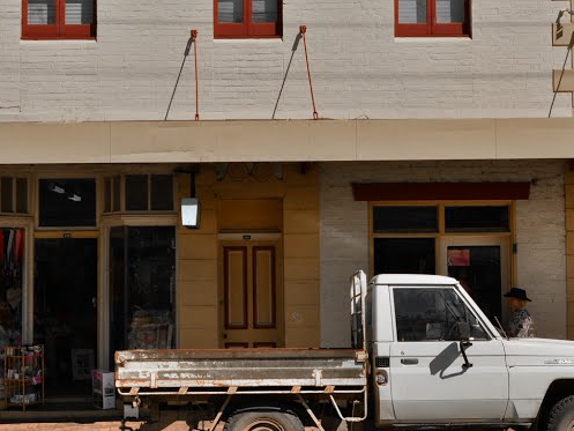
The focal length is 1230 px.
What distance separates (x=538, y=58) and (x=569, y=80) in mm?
524

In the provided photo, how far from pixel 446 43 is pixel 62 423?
7.30 metres

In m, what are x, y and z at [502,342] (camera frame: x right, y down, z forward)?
(2.13, 1.25, 12.36)

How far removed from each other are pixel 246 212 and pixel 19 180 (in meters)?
3.22

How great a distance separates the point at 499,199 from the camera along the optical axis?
1706cm

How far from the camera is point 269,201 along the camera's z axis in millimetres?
17473

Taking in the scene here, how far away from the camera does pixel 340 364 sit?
12317 millimetres

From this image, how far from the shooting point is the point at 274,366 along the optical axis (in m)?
12.3

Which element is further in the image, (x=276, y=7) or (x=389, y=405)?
(x=276, y=7)

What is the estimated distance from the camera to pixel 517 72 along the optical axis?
1703 centimetres

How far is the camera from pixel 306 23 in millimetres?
16883

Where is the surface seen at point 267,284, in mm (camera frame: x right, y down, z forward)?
(-280, 976, 17439)

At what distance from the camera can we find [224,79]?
55.0ft

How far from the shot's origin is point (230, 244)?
17.4 metres

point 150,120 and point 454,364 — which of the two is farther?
point 150,120

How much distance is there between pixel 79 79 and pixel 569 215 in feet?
22.9

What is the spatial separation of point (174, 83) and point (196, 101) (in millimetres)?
527

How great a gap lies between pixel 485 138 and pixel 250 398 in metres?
5.25

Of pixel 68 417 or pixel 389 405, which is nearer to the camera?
pixel 389 405

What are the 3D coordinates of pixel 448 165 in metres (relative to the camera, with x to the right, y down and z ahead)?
(2.23, -0.69, 17.07)

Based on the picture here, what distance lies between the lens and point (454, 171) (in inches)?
672
